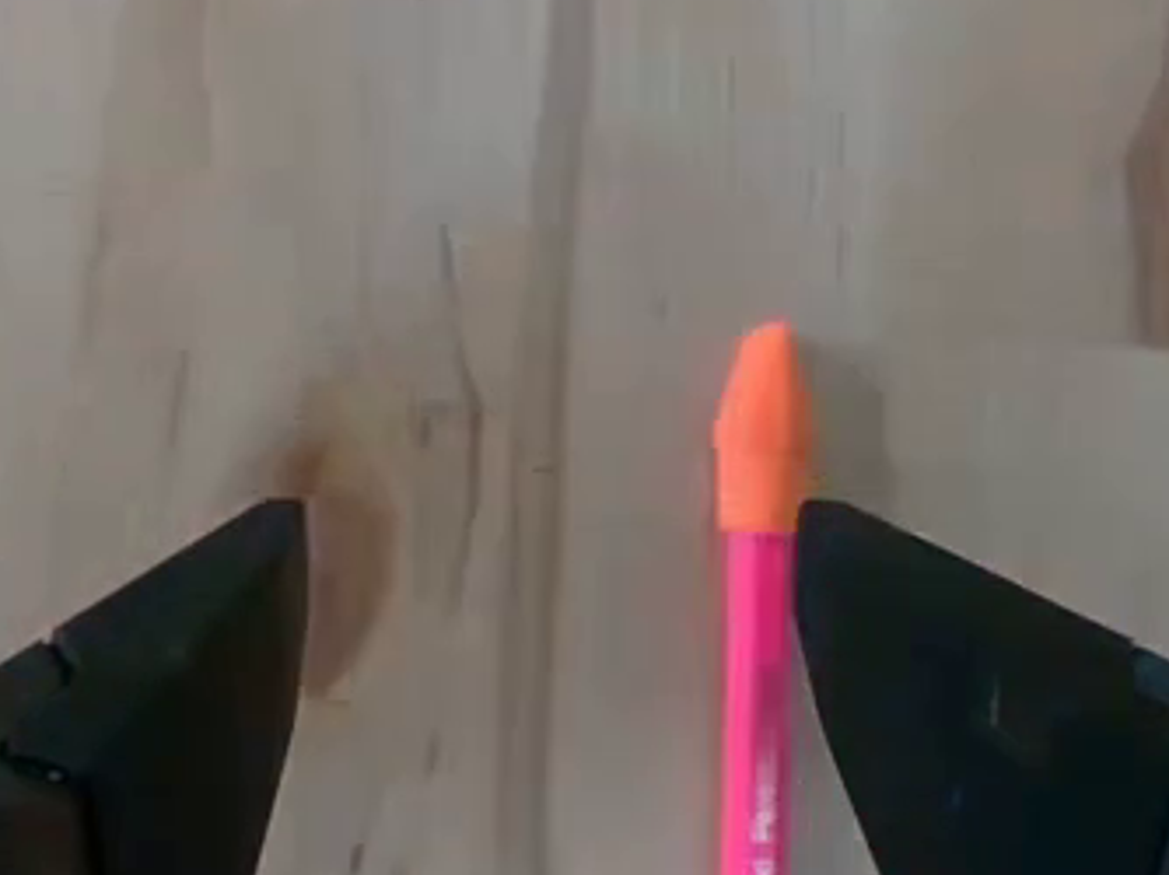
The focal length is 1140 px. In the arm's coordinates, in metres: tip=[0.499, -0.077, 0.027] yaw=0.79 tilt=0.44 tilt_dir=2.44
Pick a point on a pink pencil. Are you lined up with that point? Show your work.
Pink pencil: at (761, 435)
Where the gripper would land: (562, 538)
Error right in the image ≈ 0.024 m
Error up in the image ≈ 0.013 m
Image right, in the arm's axes = (cos(yaw), sin(yaw)) = (cos(0.79), sin(0.79)) = (0.704, 0.710)
Image up, in the arm's axes = (-sin(yaw), cos(yaw)) = (-0.710, 0.704)
Move = error right × image right + error up × image up = 0.024 × (0.704, 0.710) + 0.013 × (-0.710, 0.704) = (0.008, 0.026) m
New position = tip + move = (0.499, -0.077) + (0.008, 0.026) = (0.507, -0.051) m
Distance to move = √(0.008² + 0.026²) = 0.027 m
Lined up (within 0.02 m)? 0.027 ≥ 0.02, so no
